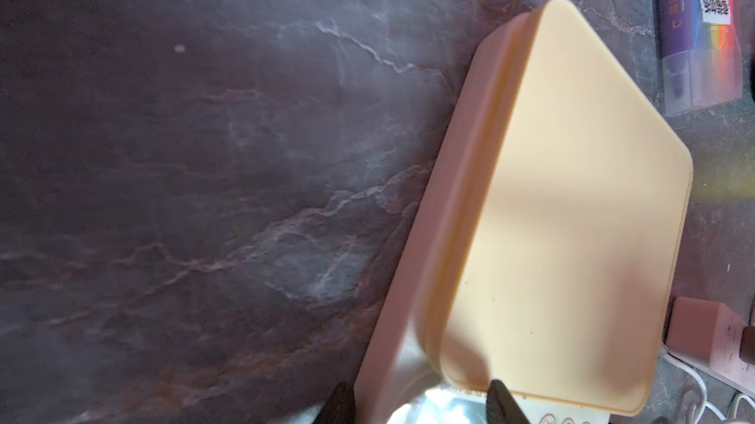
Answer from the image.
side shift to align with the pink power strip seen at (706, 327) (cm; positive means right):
20.2
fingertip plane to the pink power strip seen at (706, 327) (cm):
9.7
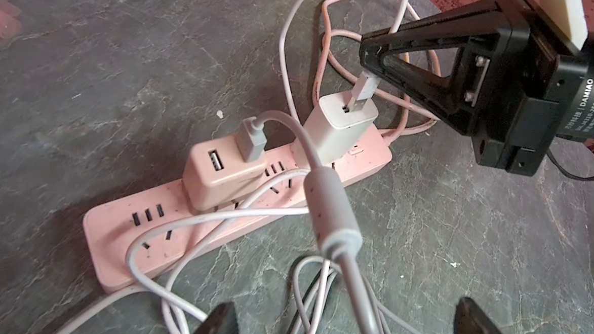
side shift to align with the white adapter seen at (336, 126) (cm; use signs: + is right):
-0.5
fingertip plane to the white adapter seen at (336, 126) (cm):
13.6
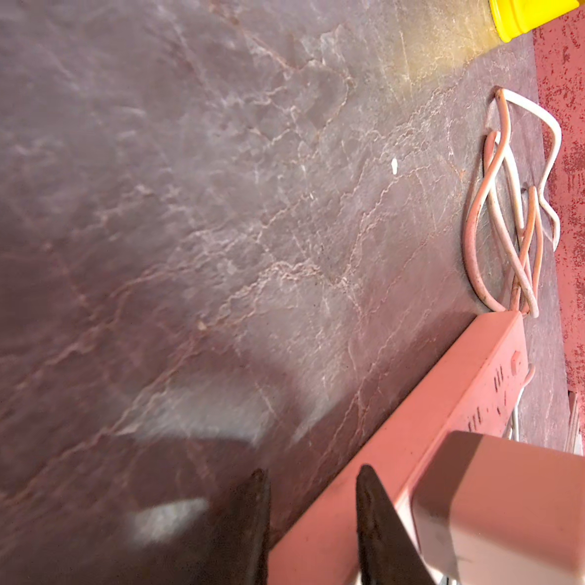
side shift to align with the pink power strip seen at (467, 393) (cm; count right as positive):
6.9
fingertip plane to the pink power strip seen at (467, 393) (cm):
5.2
